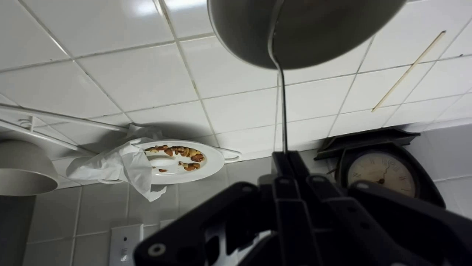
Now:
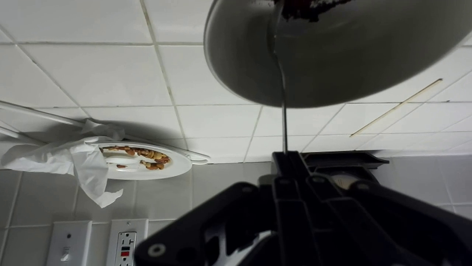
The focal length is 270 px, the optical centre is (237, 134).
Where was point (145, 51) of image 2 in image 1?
[169, 49]
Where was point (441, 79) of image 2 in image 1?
[444, 31]
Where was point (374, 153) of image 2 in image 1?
[404, 128]
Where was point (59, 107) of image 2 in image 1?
[107, 115]
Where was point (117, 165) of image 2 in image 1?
[159, 170]
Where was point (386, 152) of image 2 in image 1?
[416, 125]
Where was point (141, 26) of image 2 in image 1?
[163, 26]
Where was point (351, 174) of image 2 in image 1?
[382, 151]
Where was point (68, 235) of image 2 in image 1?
[125, 238]
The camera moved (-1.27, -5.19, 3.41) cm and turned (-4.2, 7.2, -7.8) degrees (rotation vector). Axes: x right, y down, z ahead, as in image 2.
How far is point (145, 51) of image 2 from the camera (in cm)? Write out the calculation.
In image 1: (169, 49)
Lens distortion: small
Corrected for the turn = (169, 49) rotated by (4.2, -7.2, 7.8) degrees = (144, 11)
Disparity in y = 11 - 51 = -40 px
Pixels from centre = 11 - 134 = -123 px
Depth = (focal length * move down - pixels from centre * move ahead) / disparity = (270 * (-5.19) - (-123) * 3.41) / (-40) = (-1401.3 - (-419.43)) / (-40) = -981.87 / (-40) = 24.5 cm
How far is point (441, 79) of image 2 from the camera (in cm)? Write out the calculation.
In image 1: (444, 31)
Lens distortion: small
Corrected for the turn = (444, 31) rotated by (4.2, -7.2, 7.8) degrees = (411, 43)
Disparity in y = 43 - 79 = -36 px
Pixels from centre = 43 - 134 = -91 px
Depth = (focal length * move down - pixels from centre * move ahead) / disparity = (270 * (-5.19) - (-91) * 3.41) / (-36) = (-1401.3 - (-310.31)) / (-36) = -1090.99 / (-36) = 30.3 cm
